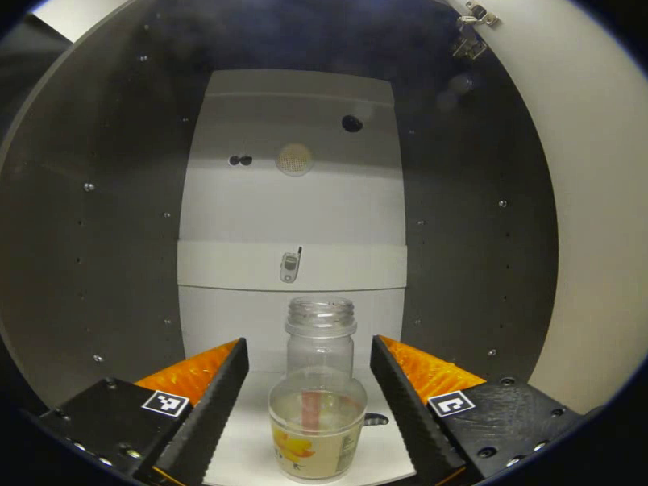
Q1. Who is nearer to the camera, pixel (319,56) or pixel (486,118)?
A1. pixel (486,118)

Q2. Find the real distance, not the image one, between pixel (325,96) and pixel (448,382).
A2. 18.6in

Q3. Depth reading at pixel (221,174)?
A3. 13.5in

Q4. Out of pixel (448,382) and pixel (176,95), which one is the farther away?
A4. pixel (176,95)

